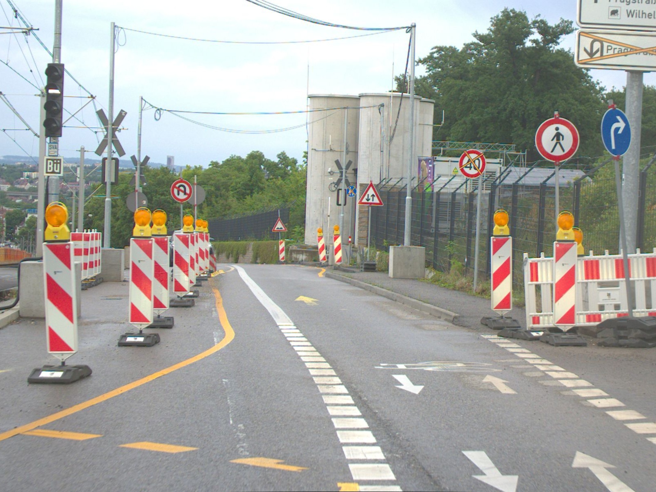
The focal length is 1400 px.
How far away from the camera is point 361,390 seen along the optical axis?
41.4 ft

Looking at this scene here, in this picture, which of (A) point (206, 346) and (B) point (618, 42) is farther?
(B) point (618, 42)

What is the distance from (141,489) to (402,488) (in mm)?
1470

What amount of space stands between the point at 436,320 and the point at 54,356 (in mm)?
8606

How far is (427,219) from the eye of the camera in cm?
4063

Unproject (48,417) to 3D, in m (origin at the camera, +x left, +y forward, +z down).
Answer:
(2.09, 10.58, 1.28)

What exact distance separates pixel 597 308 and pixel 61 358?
24.2 ft

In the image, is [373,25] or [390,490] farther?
[373,25]

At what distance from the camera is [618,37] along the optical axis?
740 inches

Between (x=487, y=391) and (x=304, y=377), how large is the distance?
6.10 ft

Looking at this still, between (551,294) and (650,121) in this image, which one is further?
(551,294)

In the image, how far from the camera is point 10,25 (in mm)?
31090

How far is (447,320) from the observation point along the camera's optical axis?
66.1 ft

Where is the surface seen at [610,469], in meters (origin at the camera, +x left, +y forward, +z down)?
(-1.74, 8.61, 1.37)

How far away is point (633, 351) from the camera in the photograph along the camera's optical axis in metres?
16.4

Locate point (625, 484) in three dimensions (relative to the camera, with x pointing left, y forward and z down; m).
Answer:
(-1.73, 8.17, 1.38)

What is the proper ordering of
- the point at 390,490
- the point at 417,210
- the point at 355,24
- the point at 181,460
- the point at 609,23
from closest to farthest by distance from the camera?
the point at 390,490, the point at 181,460, the point at 609,23, the point at 355,24, the point at 417,210

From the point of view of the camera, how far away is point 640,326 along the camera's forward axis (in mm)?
17487

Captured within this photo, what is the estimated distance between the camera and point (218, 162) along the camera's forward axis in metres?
37.2

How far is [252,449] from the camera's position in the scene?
30.7 ft

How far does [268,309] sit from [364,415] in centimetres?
1237

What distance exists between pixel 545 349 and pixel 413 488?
8.80m

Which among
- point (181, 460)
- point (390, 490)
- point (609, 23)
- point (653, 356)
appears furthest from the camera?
point (609, 23)
